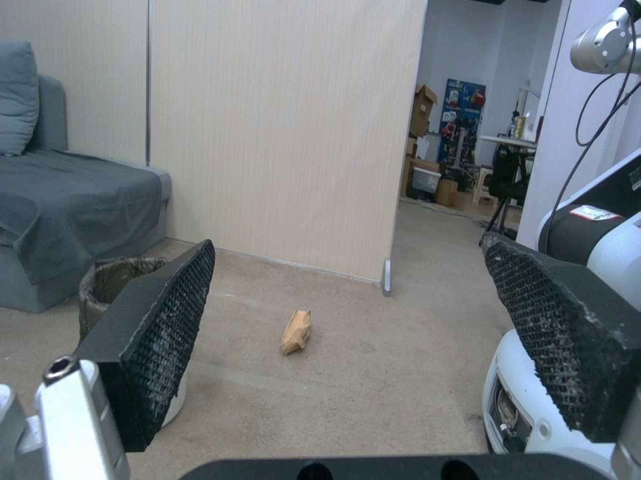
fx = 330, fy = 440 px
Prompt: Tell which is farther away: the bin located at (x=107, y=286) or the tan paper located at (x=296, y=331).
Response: tan paper

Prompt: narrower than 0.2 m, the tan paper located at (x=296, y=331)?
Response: yes

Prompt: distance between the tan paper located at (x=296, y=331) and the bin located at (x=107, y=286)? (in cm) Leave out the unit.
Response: 56.4

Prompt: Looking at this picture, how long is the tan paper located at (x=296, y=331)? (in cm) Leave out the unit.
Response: 16.4

